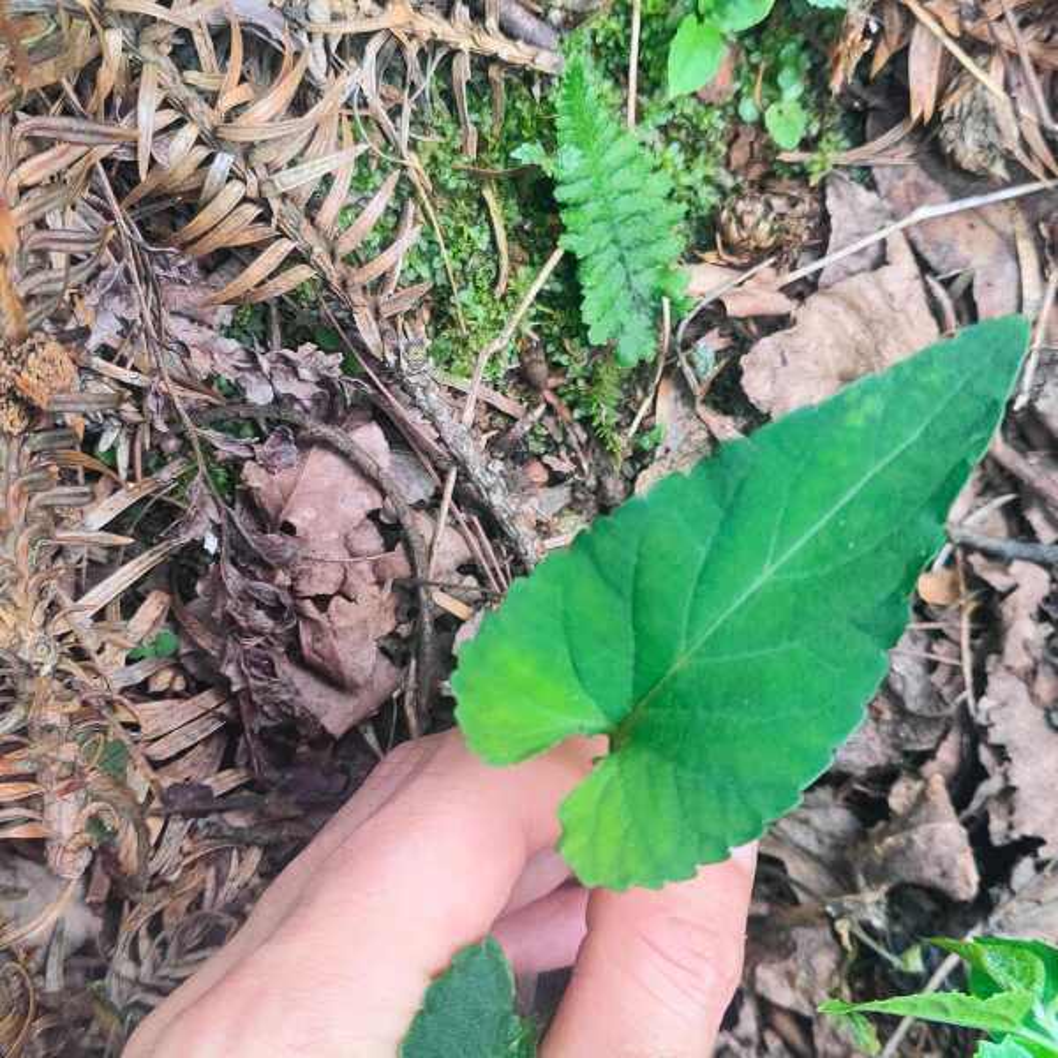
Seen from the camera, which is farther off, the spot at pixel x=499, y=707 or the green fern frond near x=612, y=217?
The green fern frond near x=612, y=217.

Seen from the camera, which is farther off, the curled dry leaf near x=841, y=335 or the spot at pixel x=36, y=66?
The curled dry leaf near x=841, y=335.

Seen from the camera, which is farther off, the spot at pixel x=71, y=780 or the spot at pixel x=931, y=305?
The spot at pixel x=931, y=305.

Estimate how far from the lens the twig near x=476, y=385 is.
0.238 metres.

